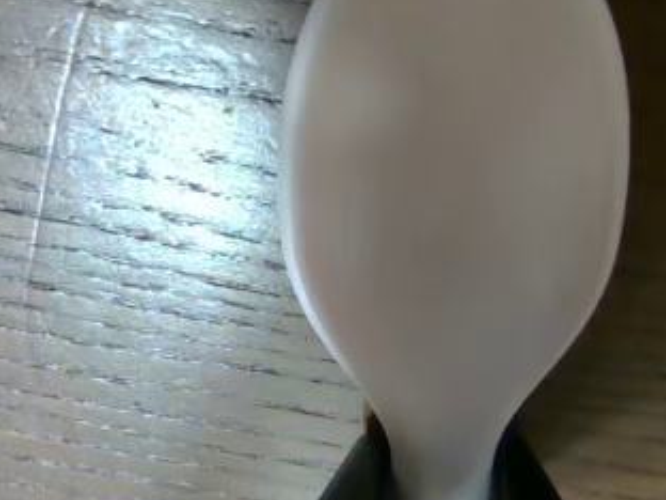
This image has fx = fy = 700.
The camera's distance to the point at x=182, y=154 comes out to 3 inches.
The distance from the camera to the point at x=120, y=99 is 3 inches.
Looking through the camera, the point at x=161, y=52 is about 3 inches away.
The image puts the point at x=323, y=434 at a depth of 4 inches.
